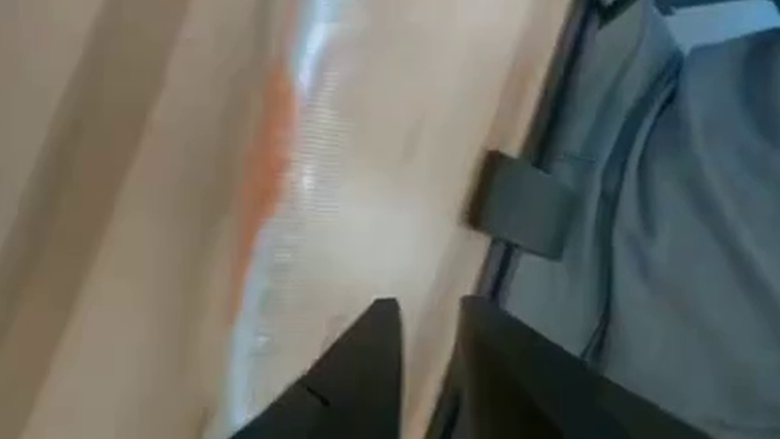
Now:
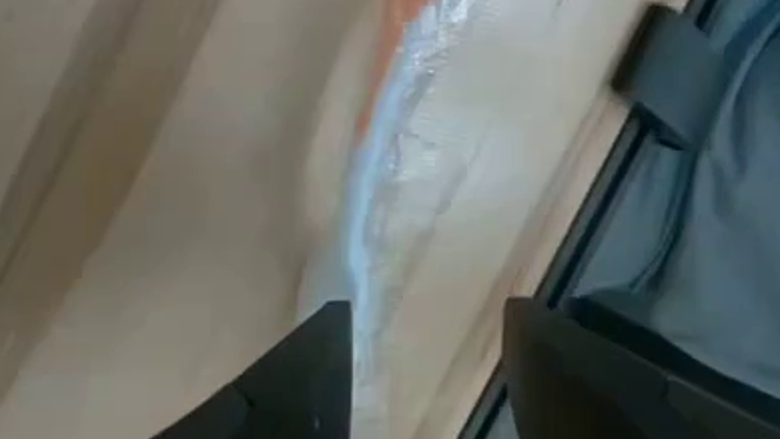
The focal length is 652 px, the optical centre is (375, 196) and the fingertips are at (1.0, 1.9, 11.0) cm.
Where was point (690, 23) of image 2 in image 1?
[528, 163]
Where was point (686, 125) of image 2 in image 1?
[544, 243]
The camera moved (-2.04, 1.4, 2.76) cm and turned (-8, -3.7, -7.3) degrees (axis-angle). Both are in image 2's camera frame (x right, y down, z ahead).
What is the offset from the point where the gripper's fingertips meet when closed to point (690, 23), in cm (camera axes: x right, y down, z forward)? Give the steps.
Match in image 1: (528, 163)
Lens distortion: small
Without the rotation = (528, 163) rotated by (8, 3.7, 7.3) degrees = (585, 93)
Shift in x = 585 - 690 = -105 px
Pixels from centre = 585 - 375 = 210 px
Depth = (focal length * move right - pixels from centre * move ahead) / shift = (652 * (-2.04) - 210 * 2.76) / (-105) = (-1330.08 - 579.6) / (-105) = -1909.68 / (-105) = 18.2 cm
Right of the camera = (x - centre x) * depth / focal length = (690 - 375) * 18.2 / 652 = 8.8 cm
Down from the camera = (y - centre y) * depth / focal length = (23 - 196) * 18.2 / 652 = -4.8 cm
Offset = (right, down, depth) - fingertips = (8.8, -4.8, 18.2) - (1.0, 1.9, 11.0) = (7.8, -6.7, 7.2) cm
If I closed now, would that point be between the fingertips? no
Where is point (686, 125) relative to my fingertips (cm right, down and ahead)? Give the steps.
Match in image 1: (544, 243)
Lens distortion: small
Without the rotation = (544, 243) rotated by (8, 3.7, 7.3) degrees = (588, 176)
Shift in x = 588 - 686 = -98 px
Pixels from centre = 588 - 375 = 213 px
Depth = (focal length * move right - pixels from centre * move ahead) / shift = (652 * (-2.04) - 213 * 2.76) / (-98) = (-1330.08 - 587.88) / (-98) = -1917.96 / (-98) = 19.6 cm
Right of the camera = (x - centre x) * depth / focal length = (686 - 375) * 19.6 / 652 = 9.3 cm
Down from the camera = (y - centre y) * depth / focal length = (125 - 196) * 19.6 / 652 = -2.1 cm
Offset = (right, down, depth) - fingertips = (9.3, -2.1, 19.6) - (1.0, 1.9, 11.0) = (8.3, -4.0, 8.6) cm
If I closed now, would that point be between the fingertips? no
